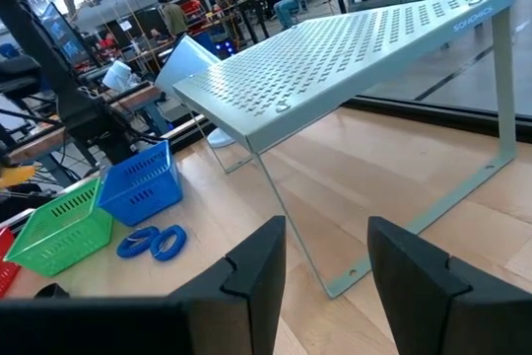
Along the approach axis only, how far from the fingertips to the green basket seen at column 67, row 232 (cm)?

Still 26.8 centimeters.

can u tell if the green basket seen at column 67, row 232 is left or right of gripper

left

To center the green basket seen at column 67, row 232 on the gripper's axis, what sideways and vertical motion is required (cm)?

It's 31.9 centimeters left and 16.1 centimeters down in the gripper's frame.

